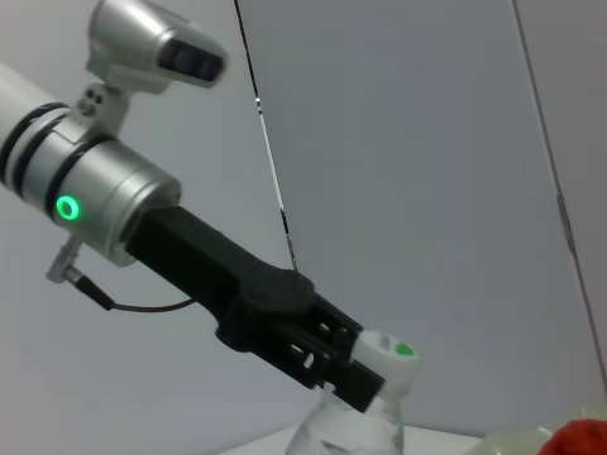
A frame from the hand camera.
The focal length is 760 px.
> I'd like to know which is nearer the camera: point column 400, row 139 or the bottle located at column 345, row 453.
the bottle located at column 345, row 453
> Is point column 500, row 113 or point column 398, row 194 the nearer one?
point column 500, row 113
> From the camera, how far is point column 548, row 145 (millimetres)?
627 mm
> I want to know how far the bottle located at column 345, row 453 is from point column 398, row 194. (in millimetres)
437 mm
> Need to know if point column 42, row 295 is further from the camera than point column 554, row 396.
yes
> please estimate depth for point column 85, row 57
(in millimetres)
860 mm
